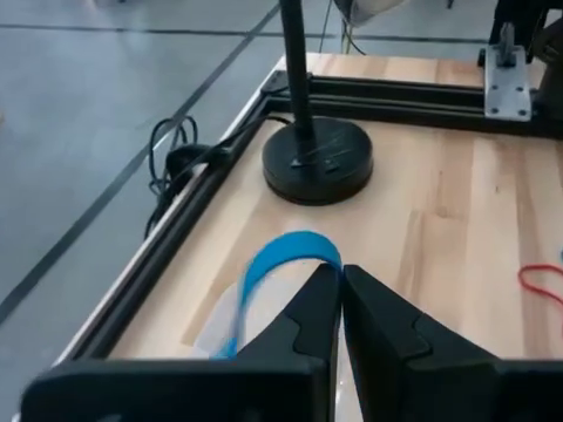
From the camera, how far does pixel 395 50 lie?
7.726 ft

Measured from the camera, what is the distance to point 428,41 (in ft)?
7.79

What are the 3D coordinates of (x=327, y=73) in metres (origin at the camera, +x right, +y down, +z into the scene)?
(0.072, -0.213, 0.583)

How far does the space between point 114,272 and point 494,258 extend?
148.1 cm

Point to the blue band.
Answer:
(278, 264)

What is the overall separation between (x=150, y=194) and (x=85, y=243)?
34.7 cm

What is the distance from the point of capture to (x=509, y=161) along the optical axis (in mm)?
405

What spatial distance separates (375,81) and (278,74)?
145 millimetres

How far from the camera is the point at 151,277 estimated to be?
1.182 ft

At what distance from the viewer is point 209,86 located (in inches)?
95.20

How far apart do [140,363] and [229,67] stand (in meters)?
2.72

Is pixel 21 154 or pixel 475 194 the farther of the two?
pixel 21 154

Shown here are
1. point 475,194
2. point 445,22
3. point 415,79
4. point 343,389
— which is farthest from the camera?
point 445,22

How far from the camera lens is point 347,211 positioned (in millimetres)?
392

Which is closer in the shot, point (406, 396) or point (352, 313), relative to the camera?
point (406, 396)

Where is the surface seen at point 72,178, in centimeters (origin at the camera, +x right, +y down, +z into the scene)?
(-105.7, -16.4, 198.7)

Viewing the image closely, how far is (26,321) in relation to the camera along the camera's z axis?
4.715 ft

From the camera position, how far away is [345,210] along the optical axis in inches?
15.49
